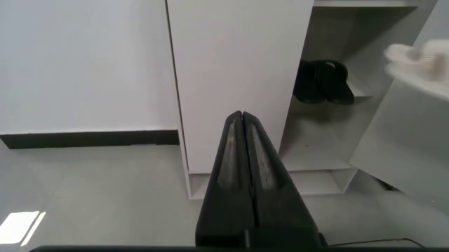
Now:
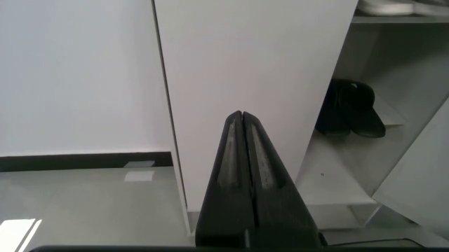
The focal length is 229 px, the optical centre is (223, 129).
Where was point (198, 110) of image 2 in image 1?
[195, 78]
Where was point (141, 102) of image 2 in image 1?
[146, 83]
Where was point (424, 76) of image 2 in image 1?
[386, 52]
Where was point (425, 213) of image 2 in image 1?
[391, 172]
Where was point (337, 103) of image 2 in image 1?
[315, 78]
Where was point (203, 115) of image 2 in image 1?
[199, 83]
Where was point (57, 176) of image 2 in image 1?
[70, 153]
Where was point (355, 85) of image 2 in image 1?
[330, 63]
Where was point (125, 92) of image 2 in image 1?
[132, 74]
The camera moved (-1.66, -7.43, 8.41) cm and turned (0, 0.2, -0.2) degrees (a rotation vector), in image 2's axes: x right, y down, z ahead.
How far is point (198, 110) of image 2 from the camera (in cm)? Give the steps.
Same point in image 1: (195, 78)
Lens distortion: small
Corrected for the turn = (195, 78) rotated by (0, -0.2, 0.2) degrees = (194, 78)
Shift in y = 78 − 110 = -32 px
Pixels from centre = 78 − 129 = -51 px
Depth = (focal length × move down − pixels from centre × move ahead) ÷ shift = (229 × (-7.43) − (-51) × 8.41) ÷ (-32) = (-1701.47 − (-428.91)) ÷ (-32) = -1272.56 ÷ (-32) = 39.8 cm
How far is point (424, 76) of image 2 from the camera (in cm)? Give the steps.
Same point in image 1: (386, 52)
Lens distortion: small
Corrected for the turn = (386, 52) rotated by (0, -0.2, 0.2) degrees = (385, 53)
Shift in x = 385 − 424 = -39 px
Pixels from centre = 385 − 223 = 162 px
Depth = (focal length × move right − pixels from centre × move ahead) ÷ shift = (229 × (-1.66) − 162 × 8.41) ÷ (-39) = (-380.14 − 1362.42) ÷ (-39) = -1742.56 ÷ (-39) = 44.7 cm
